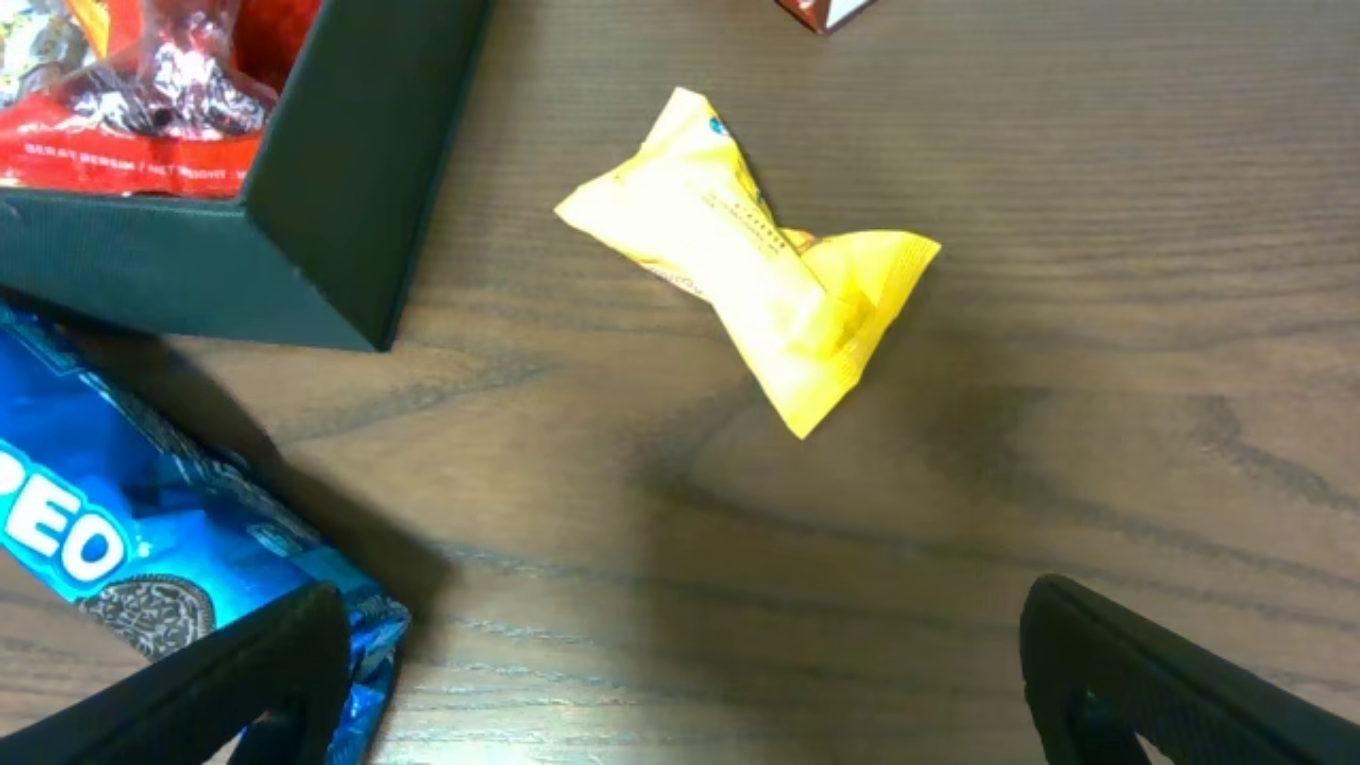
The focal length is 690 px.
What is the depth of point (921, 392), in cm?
21.6
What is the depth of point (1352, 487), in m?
0.202
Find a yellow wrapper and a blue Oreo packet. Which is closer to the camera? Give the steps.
Yellow wrapper: at (804, 294), depth ≈ 18.6 cm
Blue Oreo packet: at (143, 528), depth ≈ 16.6 cm
Comparison: 16.6 < 18.6
Closer: blue Oreo packet
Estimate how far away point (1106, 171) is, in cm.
24.8
